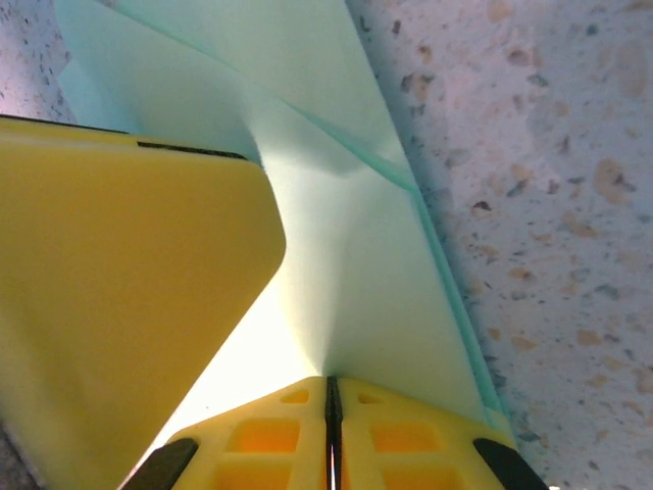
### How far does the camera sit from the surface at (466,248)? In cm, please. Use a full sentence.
Along the camera's viewing axis, the surface at (466,248) is 6 cm out.

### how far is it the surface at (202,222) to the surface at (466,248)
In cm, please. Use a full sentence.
The estimated distance from the surface at (466,248) to the surface at (202,222) is 4 cm.

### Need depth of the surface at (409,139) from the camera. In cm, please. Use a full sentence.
The distance between the lens and the surface at (409,139) is 6 cm.

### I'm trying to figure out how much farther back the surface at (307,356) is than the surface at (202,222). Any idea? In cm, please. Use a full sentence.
From the viewpoint, the surface at (307,356) is farther than the surface at (202,222) by approximately 3 cm.

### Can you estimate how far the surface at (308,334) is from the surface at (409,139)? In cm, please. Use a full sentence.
Measured point to point, the surface at (409,139) and the surface at (308,334) are 5 cm apart.

